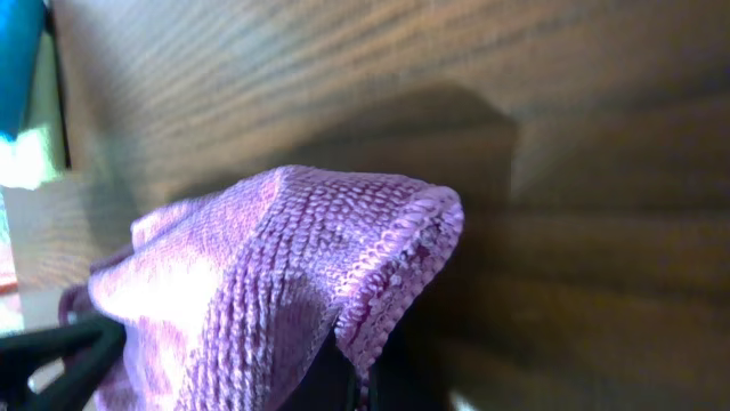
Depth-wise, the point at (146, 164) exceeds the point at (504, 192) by 12 cm.
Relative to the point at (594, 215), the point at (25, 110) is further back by 22 cm.
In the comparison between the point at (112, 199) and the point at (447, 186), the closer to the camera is the point at (447, 186).
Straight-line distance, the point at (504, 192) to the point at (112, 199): 26 cm.
